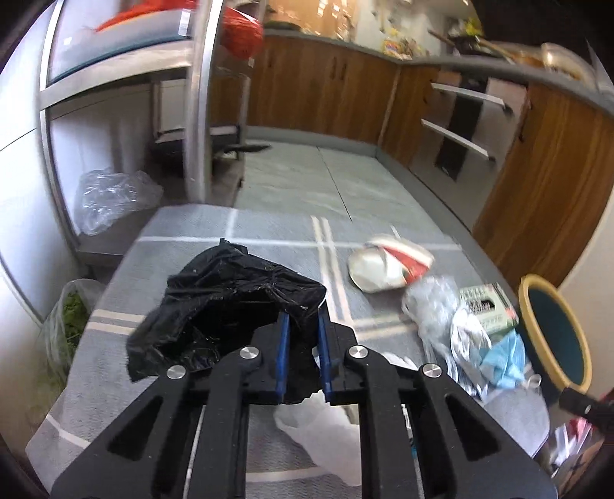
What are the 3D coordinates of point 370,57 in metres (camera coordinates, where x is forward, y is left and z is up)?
(1.090, -0.437, 1.263)

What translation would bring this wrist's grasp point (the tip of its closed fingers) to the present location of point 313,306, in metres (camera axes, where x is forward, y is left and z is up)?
(-0.019, -0.005, 0.008)

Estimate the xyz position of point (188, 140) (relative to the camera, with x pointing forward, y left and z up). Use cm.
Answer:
(25.7, 15.0, 14.5)

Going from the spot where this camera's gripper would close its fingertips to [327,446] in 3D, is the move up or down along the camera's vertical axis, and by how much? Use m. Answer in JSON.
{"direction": "down", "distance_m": 0.071}

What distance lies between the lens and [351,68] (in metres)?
1.151

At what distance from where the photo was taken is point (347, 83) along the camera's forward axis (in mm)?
1226

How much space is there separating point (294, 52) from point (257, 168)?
85.2 centimetres

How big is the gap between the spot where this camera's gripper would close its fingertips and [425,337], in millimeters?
143

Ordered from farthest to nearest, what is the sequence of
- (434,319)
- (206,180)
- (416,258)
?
(206,180) > (416,258) > (434,319)

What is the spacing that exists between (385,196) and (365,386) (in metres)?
1.100

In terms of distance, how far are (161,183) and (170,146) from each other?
131 mm

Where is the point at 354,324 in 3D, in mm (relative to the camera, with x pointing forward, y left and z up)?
(213, -48, -69)

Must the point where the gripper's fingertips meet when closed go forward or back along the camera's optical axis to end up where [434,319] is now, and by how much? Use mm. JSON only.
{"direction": "forward", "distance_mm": 61}

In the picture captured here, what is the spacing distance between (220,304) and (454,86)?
3.959 feet

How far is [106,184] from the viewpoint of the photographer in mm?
375

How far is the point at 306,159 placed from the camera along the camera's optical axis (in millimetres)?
1265

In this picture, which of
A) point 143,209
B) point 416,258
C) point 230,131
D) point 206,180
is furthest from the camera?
point 230,131

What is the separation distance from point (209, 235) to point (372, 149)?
1.588 m

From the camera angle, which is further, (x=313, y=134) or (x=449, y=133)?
(x=313, y=134)

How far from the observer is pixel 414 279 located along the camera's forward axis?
22.7cm

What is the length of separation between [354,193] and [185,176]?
32.75 inches

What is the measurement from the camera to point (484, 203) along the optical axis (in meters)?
0.642

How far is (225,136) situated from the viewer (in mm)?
637

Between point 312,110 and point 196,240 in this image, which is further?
point 312,110

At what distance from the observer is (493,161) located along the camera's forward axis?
22.76 inches

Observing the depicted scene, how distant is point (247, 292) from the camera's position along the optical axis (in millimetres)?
114

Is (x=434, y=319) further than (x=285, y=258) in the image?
No
